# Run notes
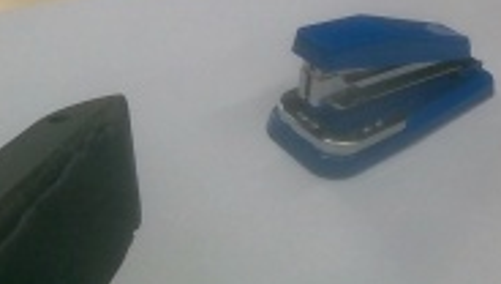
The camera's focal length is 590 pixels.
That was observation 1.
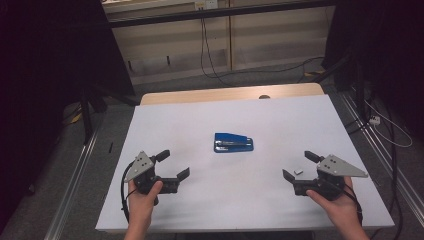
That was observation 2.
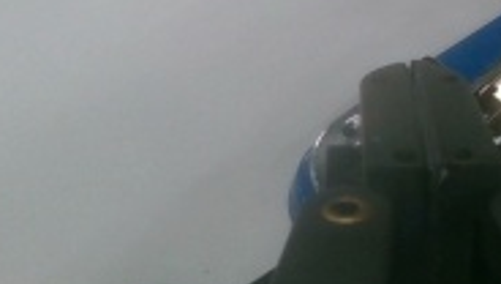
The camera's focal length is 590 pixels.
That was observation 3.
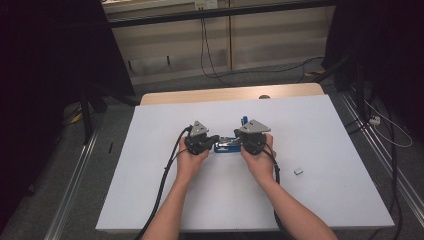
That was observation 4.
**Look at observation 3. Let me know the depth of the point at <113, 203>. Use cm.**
14.4 cm.

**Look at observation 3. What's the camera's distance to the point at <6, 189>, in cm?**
15.0 cm.

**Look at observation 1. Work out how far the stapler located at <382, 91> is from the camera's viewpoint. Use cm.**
28.2 cm.

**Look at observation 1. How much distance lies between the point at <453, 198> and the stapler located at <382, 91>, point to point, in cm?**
6.1 cm.

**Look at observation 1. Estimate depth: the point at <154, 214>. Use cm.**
25.2 cm.

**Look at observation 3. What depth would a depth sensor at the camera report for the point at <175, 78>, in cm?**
16.5 cm.

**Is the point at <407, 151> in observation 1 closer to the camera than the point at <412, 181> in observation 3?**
No.

